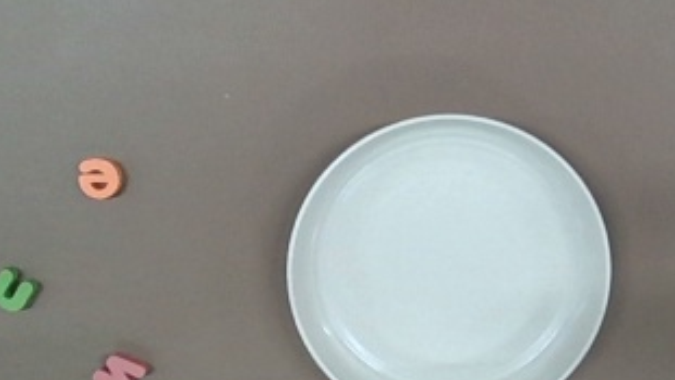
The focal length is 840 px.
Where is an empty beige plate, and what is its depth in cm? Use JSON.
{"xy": [450, 270], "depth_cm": 53.3}
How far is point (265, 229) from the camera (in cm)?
53.4
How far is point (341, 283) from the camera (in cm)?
53.1
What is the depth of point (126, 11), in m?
0.51
